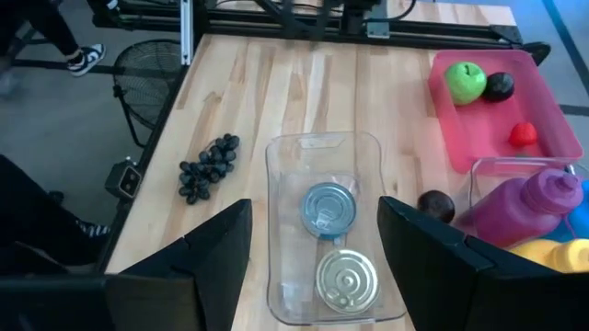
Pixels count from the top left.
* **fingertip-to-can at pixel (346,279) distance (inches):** 12.9
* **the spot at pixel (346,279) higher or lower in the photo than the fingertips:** lower
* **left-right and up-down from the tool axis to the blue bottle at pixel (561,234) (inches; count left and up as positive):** [-12.6, -6.1]
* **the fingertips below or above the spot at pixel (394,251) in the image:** above
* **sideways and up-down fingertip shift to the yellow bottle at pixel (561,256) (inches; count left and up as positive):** [-10.0, -5.2]
